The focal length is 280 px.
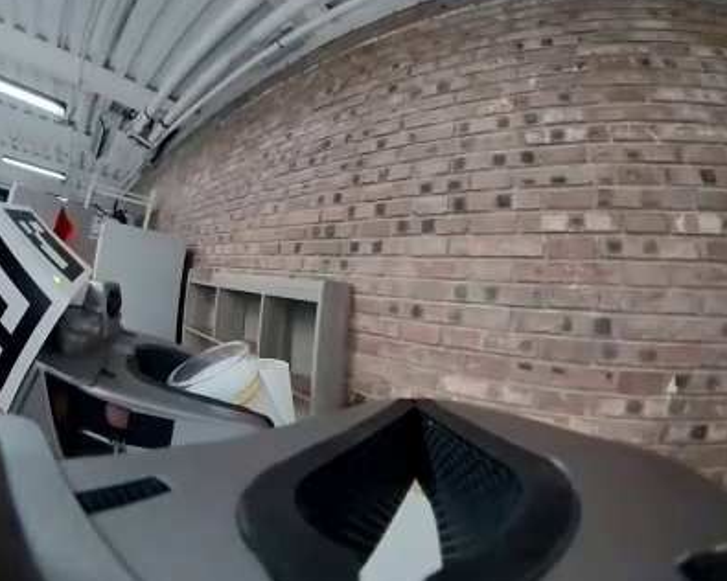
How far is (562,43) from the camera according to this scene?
0.500 metres

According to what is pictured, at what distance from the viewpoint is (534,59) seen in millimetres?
554

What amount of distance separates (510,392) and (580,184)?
1.705ft

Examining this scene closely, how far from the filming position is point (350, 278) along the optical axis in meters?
0.871

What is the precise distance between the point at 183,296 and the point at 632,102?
2154mm

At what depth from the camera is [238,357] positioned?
16.5cm

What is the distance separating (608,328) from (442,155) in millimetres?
619

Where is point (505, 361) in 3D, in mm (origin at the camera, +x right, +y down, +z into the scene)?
(322, 171, 586)

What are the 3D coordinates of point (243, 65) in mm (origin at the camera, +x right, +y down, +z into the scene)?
(-751, -1275, 1308)

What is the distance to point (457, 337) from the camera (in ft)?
2.164

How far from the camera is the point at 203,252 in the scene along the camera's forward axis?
1534mm

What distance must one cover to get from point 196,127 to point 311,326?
226.3cm

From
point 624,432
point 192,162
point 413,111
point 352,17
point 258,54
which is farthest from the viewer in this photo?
point 192,162

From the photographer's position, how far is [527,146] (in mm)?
572

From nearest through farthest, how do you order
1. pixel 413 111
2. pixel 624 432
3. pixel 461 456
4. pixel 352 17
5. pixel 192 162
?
pixel 461 456 < pixel 624 432 < pixel 413 111 < pixel 352 17 < pixel 192 162

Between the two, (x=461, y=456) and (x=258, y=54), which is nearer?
(x=461, y=456)

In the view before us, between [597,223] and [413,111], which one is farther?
[413,111]

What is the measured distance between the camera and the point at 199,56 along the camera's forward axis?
1.183 meters

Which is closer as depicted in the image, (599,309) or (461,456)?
(461,456)

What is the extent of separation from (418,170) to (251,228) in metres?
0.832

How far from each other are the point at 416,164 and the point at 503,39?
20.67 inches

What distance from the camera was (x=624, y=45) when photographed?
388mm

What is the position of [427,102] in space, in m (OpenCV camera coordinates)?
(0.187, -0.601, 0.754)
